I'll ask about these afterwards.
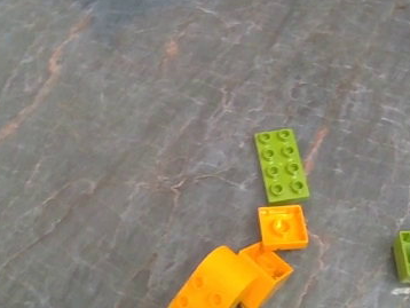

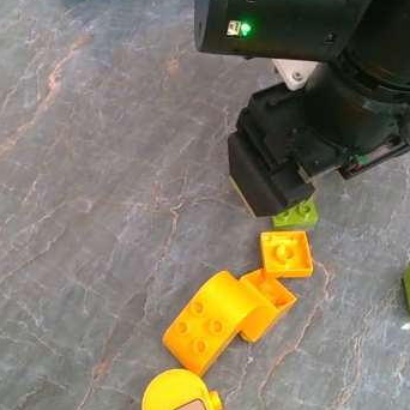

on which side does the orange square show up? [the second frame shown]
Right
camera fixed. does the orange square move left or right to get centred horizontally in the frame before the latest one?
Left
